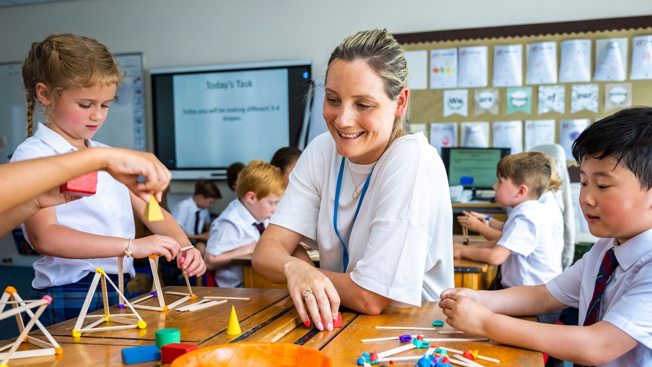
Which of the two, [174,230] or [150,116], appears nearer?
[174,230]

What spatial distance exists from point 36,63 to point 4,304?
97cm

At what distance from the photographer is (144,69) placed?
6.19m

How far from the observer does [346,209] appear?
1708 millimetres

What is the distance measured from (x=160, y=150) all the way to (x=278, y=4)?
1.99 m

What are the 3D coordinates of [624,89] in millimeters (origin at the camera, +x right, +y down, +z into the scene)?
(2587, -819, 4760)

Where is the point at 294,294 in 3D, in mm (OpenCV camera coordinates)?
(-75, 271, 1379)

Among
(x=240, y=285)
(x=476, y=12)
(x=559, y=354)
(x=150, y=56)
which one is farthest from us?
(x=150, y=56)

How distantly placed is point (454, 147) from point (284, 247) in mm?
3590

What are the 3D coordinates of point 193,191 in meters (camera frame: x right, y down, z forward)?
(-1.40, 0.09, 6.09)

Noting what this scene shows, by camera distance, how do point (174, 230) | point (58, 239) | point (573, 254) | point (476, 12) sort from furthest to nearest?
point (476, 12)
point (573, 254)
point (174, 230)
point (58, 239)

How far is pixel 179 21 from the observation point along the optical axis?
6067mm

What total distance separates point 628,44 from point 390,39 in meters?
3.97

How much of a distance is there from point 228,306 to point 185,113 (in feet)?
15.6

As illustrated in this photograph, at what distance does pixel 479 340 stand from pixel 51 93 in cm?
145

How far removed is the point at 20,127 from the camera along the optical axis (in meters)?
6.78

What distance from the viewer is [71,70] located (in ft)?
5.67

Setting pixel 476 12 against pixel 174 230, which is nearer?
pixel 174 230

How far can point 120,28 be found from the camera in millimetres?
6260

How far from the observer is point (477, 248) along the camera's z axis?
2917 millimetres

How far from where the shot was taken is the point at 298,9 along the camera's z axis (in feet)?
18.6

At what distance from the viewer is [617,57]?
474cm

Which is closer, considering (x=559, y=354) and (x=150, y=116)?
(x=559, y=354)
